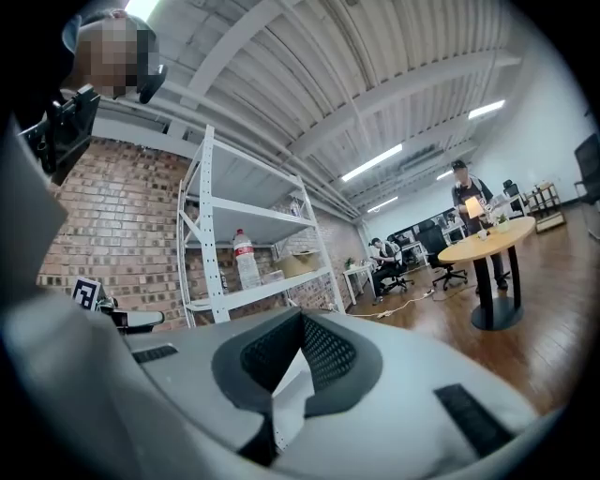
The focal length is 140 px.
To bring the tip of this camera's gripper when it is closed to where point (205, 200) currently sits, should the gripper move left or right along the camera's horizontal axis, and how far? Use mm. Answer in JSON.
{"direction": "left", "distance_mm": 399}

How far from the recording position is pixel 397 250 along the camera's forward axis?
2731mm

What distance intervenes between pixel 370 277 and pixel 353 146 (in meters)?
2.731

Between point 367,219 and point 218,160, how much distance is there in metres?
5.440

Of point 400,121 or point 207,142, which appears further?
point 400,121

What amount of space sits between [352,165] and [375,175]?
0.986m

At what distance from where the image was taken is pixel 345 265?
11.201ft

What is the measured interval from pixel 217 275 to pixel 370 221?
18.475 ft

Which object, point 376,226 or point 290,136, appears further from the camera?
point 376,226

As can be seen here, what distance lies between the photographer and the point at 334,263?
2.935 meters

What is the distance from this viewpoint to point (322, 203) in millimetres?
3820

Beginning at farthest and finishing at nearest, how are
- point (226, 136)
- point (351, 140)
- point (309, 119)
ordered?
1. point (351, 140)
2. point (309, 119)
3. point (226, 136)

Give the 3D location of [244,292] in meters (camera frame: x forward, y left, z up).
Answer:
(0.524, 0.226, -0.224)

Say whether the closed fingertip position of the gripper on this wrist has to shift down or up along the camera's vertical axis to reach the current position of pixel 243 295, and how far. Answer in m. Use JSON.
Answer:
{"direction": "down", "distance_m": 0.183}

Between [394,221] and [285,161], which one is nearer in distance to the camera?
[285,161]

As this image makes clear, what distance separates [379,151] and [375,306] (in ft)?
10.997

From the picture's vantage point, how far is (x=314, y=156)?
8.320 ft

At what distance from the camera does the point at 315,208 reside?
3.472 metres

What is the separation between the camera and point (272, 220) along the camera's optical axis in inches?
39.06

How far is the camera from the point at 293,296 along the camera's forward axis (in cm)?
161.9

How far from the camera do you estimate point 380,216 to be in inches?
195.25

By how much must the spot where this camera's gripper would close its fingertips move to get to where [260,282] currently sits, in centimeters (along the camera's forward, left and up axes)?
(59.6, 20.4, -19.0)

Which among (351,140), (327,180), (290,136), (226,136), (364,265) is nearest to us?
(226,136)

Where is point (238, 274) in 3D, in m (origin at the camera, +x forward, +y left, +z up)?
(1.199, 0.562, -0.346)

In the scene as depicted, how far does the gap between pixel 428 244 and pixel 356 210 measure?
3.175m

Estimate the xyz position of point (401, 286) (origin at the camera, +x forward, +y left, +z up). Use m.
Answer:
(2.634, -2.218, -1.107)

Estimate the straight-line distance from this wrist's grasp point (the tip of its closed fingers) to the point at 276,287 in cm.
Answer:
60.0
